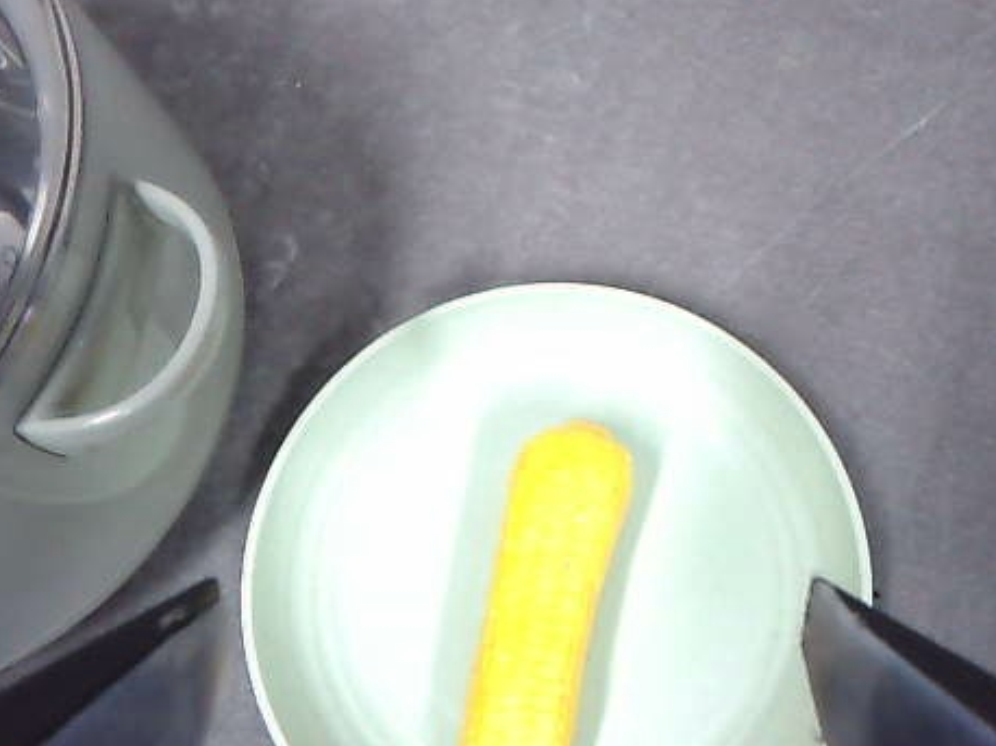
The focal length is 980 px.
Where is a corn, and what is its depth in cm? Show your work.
Pixel: (570, 481)
Edge pixels: (484, 629), (586, 653)
Size in the image = √((586 - 484)² + (653 - 629)²) = 105 px
Actual size ≈ 3.2 cm
Distance = focal length · actual size / size in the image = 980 · 3.2 / 105 = 29.9 cm
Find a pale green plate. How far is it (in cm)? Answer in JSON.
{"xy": [381, 503], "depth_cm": 34.9}
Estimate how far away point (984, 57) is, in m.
0.39
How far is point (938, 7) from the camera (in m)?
0.40
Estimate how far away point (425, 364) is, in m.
0.35
